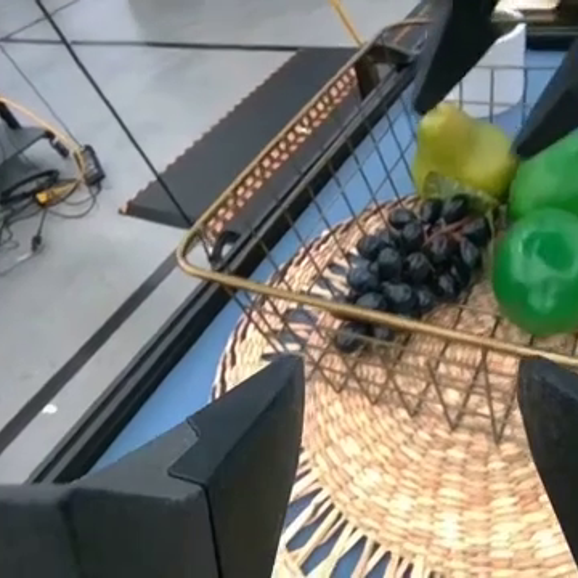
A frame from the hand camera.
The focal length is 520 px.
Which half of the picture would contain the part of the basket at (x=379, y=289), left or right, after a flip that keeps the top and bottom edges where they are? left
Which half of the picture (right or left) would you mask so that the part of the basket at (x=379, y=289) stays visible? left
